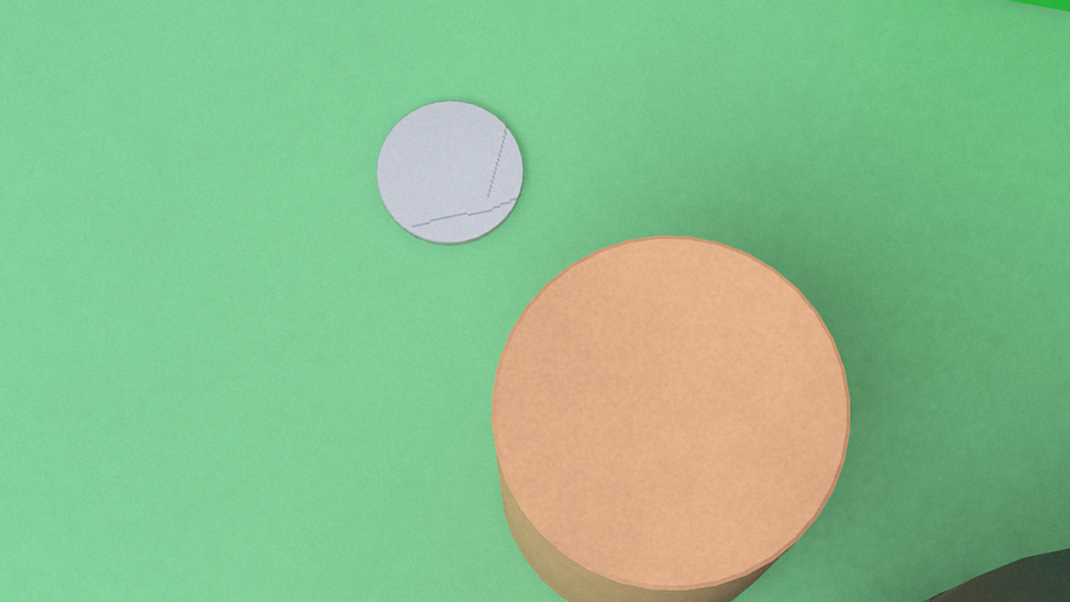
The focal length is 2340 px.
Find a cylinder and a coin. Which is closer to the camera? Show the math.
Cylinder: pixel (666, 422), depth ≈ 31.6 cm
Coin: pixel (450, 173), depth ≈ 39.4 cm
Comparison: 31.6 < 39.4
Closer: cylinder
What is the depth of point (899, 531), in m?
0.38
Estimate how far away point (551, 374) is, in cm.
31.8
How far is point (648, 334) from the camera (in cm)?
31.9
